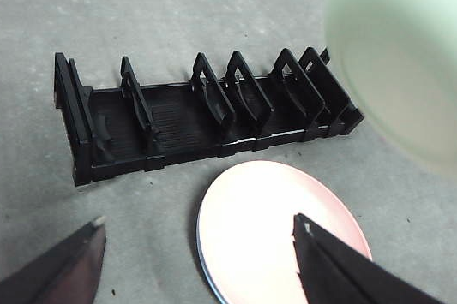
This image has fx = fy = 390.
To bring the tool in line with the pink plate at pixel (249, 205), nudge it right.
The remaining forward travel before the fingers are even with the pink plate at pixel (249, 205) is 290 mm.
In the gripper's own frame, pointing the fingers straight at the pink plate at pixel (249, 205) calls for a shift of 57 mm right and 166 mm down.
